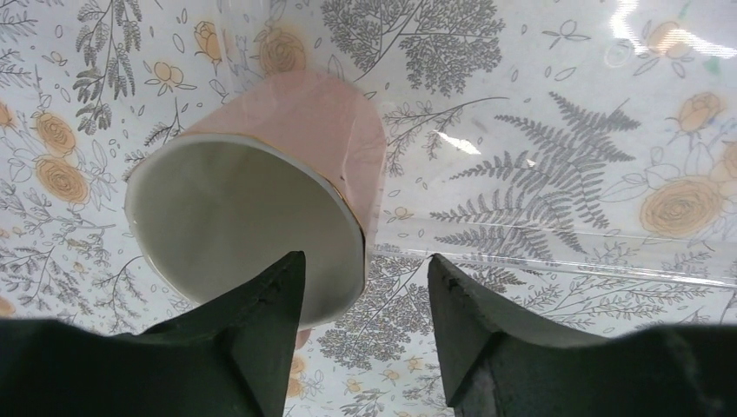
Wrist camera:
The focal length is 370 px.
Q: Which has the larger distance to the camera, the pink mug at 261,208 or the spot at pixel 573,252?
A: The spot at pixel 573,252.
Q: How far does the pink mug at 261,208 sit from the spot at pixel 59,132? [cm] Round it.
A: ~19 cm.
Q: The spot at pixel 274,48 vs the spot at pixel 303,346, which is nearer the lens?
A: The spot at pixel 274,48.
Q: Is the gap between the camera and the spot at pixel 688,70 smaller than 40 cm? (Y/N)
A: Y.
